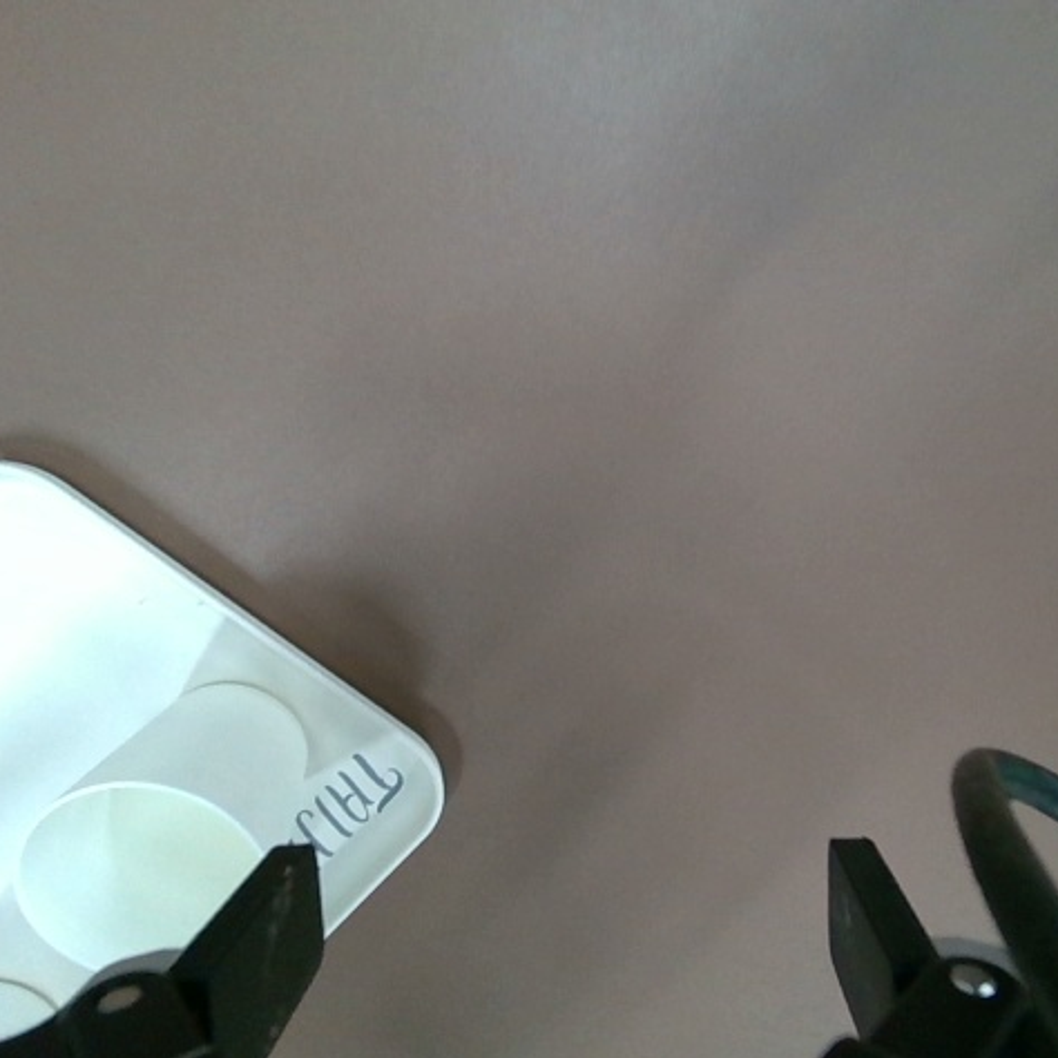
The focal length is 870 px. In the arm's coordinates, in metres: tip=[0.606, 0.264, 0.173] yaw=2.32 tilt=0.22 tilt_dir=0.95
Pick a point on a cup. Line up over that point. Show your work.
Cup: at (146, 847)
Spot straight below the gripper: (576, 550)
Offset right in the image ≈ -0.156 m
Offset up in the image ≈ -0.093 m
Image right, in the arm's axes = (cos(yaw), sin(yaw)) = (cos(2.32), sin(2.32)) = (-0.681, 0.732)
Image up, in the arm's axes = (-sin(yaw), cos(yaw)) = (-0.732, -0.681)
Move = offset right × image right + offset up × image up = -0.156 × (-0.681, 0.732) + (-0.093) × (-0.732, -0.681) = (0.174, -0.051) m
New position = tip + move = (0.606, 0.264) + (0.174, -0.051) = (0.780, 0.213) m
Length of the move = √(0.174² + (-0.051)²) = 0.181 m
Already lined up (within 0.02 m)? 0.181 ≥ 0.02, so no
